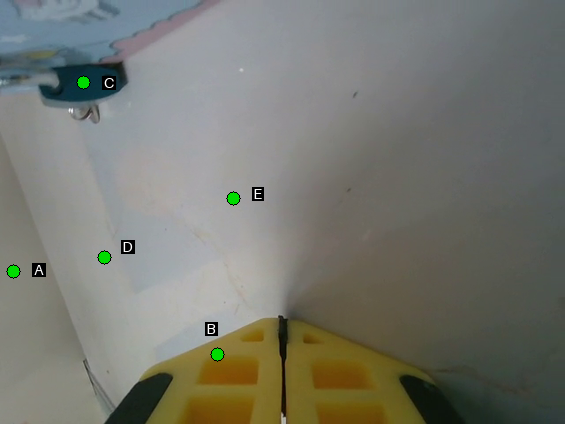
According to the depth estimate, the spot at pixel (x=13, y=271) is twenty-three inches from the camera.
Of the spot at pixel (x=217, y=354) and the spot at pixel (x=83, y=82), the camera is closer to the spot at pixel (x=217, y=354).
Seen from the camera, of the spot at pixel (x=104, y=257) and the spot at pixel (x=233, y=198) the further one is the spot at pixel (x=104, y=257).
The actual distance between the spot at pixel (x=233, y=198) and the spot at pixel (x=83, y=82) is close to three inches.
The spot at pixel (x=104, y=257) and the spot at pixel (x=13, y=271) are nineteen inches apart.
